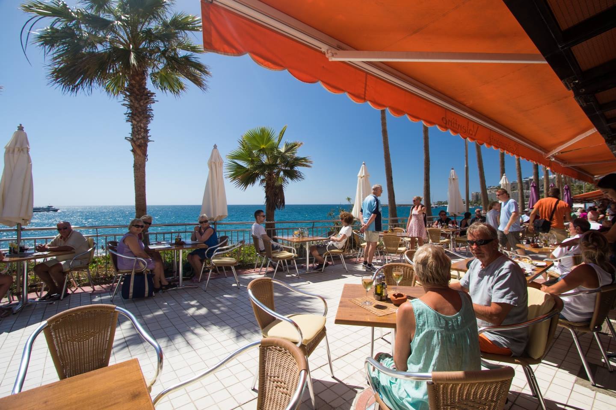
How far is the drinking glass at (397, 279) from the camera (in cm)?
229.5
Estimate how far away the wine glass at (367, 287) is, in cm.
220.9
